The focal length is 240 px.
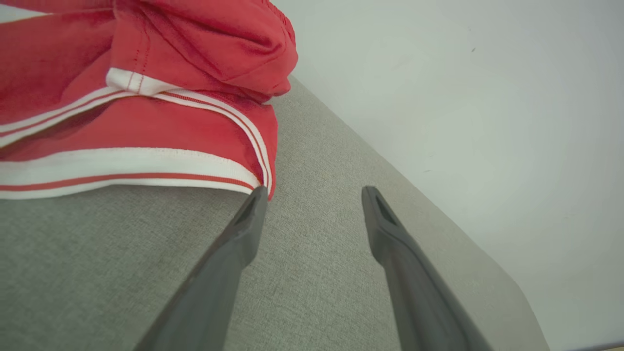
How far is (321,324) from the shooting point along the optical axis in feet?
0.534

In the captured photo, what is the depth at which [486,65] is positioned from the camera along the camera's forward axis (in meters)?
0.453

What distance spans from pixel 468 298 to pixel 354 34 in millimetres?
484

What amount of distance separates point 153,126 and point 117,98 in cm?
3.0

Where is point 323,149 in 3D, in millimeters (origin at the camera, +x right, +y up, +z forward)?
(16, 22, 280)

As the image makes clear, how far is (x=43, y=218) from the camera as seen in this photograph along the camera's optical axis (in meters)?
0.110

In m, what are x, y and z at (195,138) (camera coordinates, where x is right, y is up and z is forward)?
(-0.068, 0.018, 0.143)

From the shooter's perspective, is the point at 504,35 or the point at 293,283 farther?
the point at 504,35

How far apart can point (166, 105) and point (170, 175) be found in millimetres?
51

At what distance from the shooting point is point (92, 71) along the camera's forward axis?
135 mm

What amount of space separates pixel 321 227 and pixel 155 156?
0.136m

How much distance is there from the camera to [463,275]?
324 millimetres

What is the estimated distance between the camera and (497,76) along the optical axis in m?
0.459

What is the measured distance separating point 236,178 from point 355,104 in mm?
459

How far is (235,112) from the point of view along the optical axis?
0.165 metres

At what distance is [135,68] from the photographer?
0.130 meters

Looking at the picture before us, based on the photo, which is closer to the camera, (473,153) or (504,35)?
(504,35)

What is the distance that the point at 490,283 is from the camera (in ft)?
1.245

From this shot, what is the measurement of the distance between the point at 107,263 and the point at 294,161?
0.157 metres

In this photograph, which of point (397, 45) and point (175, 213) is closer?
point (175, 213)

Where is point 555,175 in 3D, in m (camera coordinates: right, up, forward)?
(0.592, -0.015, 0.541)

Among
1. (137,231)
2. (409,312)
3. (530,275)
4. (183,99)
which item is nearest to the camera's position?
(409,312)

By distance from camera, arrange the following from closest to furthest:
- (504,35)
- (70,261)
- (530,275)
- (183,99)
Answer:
(70,261)
(183,99)
(504,35)
(530,275)
